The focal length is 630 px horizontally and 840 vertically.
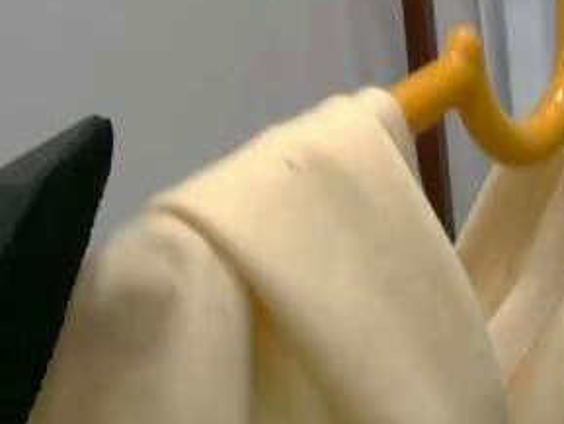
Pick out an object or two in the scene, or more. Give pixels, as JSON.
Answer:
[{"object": "hoodie", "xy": [313, 339]}]

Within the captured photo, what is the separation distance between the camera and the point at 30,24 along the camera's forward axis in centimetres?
61.7

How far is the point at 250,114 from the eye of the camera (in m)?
0.817

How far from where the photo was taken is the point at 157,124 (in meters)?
0.719

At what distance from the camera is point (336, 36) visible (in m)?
0.931

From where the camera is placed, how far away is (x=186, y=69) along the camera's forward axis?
0.748m

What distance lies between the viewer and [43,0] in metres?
0.626

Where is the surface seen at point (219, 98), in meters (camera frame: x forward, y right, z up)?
(0.781, -0.077, 0.106)

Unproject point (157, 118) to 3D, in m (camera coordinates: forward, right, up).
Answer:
(0.719, -0.141, 0.081)

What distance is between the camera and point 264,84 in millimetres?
833

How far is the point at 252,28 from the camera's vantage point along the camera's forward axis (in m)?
0.820
